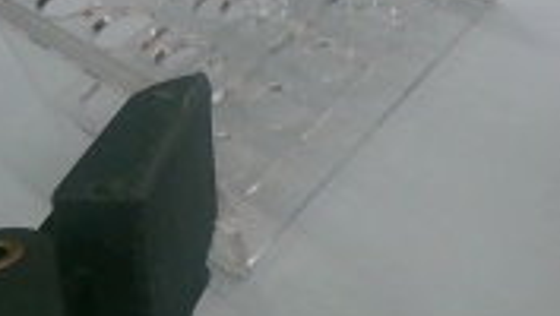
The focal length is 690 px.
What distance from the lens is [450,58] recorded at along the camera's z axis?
252mm

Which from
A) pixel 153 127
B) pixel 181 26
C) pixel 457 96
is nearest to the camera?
pixel 153 127

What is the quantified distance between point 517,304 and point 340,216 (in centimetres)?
6.0

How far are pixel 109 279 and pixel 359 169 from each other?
0.16 m

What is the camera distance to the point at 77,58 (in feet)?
0.57

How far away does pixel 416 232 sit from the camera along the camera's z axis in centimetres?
20.9

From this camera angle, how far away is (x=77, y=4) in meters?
0.19

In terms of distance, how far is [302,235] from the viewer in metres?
0.21

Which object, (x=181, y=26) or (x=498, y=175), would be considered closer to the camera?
(x=181, y=26)

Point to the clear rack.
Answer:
[276, 23]

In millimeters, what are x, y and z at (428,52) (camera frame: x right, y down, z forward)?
(56, -39, 251)

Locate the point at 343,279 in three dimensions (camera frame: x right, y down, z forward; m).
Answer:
(0.019, 0.036, 0.203)

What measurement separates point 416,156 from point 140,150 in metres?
0.16

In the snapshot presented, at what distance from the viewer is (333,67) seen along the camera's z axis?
212 millimetres

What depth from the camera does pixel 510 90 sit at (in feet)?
0.78

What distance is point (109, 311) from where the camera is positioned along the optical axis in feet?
0.26

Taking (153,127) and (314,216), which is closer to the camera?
(153,127)
